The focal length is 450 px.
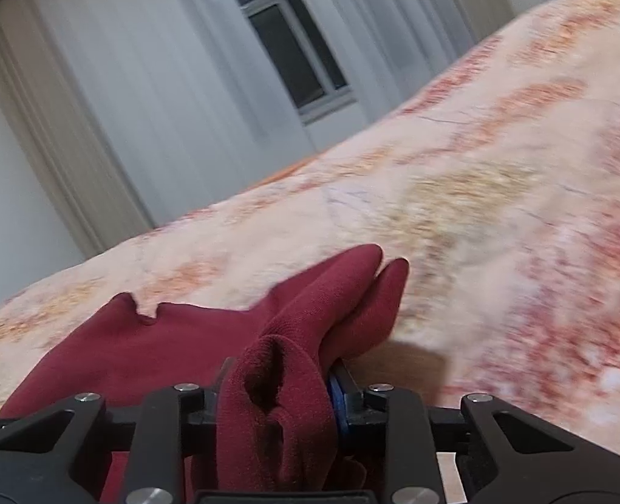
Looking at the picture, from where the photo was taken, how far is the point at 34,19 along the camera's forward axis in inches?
90.09

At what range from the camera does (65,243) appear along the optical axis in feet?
8.463

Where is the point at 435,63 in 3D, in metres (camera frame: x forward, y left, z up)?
(2.561, -0.784, 1.158)

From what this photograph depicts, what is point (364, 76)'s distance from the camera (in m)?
2.573

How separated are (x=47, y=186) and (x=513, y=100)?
2.871 metres

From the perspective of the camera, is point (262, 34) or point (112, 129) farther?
point (262, 34)

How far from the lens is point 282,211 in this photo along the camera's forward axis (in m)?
0.584

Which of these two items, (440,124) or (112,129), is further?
(112,129)

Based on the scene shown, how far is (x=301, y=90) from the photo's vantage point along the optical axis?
10.811ft

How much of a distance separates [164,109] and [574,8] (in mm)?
2431

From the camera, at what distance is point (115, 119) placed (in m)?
2.580

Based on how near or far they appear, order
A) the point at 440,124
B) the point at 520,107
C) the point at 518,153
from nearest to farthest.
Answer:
the point at 518,153
the point at 520,107
the point at 440,124

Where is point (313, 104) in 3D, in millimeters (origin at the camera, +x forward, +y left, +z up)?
(3114, -28, 1048)

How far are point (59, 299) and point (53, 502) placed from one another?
0.797 metres

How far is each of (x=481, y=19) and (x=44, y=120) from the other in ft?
9.400

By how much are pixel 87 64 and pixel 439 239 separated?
2.854 m

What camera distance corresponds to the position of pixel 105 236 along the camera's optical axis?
2753 millimetres

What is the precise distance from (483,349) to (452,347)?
19 millimetres

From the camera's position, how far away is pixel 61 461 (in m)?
0.059

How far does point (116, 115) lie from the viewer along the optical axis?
257.1 centimetres

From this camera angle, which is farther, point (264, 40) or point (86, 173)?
point (264, 40)

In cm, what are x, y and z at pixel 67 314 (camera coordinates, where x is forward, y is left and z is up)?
(64.6, 38.5, -10.0)

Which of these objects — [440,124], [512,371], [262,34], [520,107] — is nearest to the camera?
[512,371]
